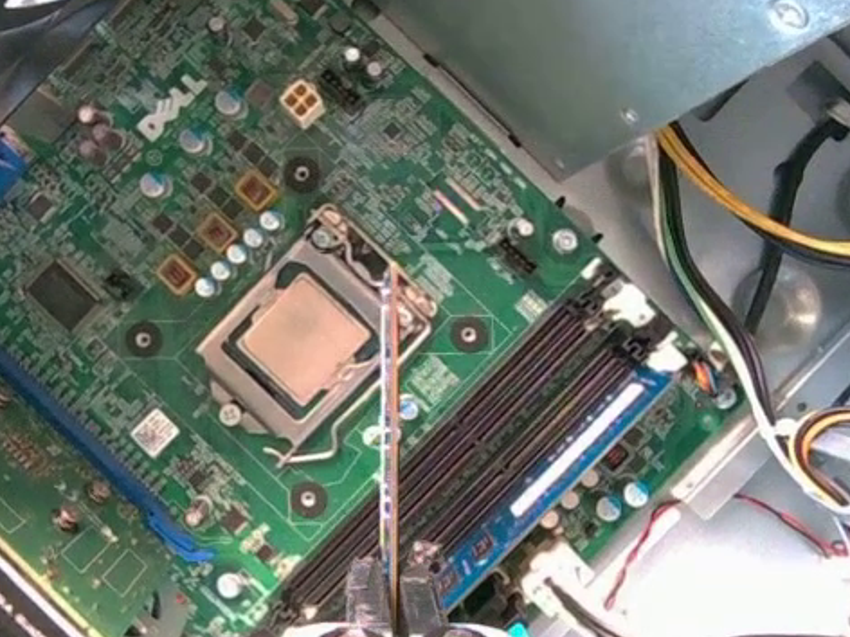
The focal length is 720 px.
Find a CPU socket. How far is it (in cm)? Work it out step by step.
Pixel: (290, 353)
Edges: (244, 409), (383, 253)
Span in the image = √((383 − 244)² + (409 − 253)²) = 209 px
True span ≈ 6.7 cm
Depth = focal length × true span / span in the image = 720 × 6.7 / 209 = 23.1 cm
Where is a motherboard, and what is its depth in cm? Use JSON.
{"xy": [110, 371], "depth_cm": 23.5}
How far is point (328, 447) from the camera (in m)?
0.233
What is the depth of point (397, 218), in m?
0.232
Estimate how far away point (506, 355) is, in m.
0.229
